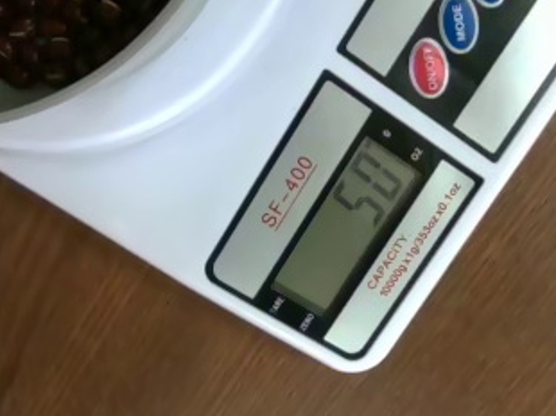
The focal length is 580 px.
How wide must the gripper open to fit around the display located at <359, 210> in centimetres? Digits only.
1.9
What's the biggest dimension of the display located at <359, 210> in centimetres? Digits only.
5.2
Measure how far the display located at <359, 210> and the white scale located at <291, 156> are from each other. Give it in centimetres. Digits only.
2.5
